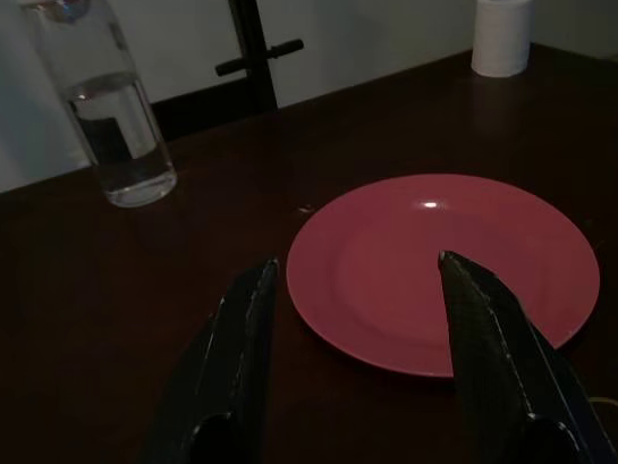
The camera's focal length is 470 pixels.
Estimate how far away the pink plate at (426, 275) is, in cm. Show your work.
Actual size ~ 20.2 cm
Endpoints: (298, 311), (580, 233)
Apparent size = sqrt((580 - 298)**2 + (311 - 233)**2) = 293 px
Depth = focal length * actual size / apparent size = 470 * 20.2 / 293 = 32.4 cm
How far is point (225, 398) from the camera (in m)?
0.068
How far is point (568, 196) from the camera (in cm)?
38.6
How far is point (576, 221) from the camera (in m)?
0.359
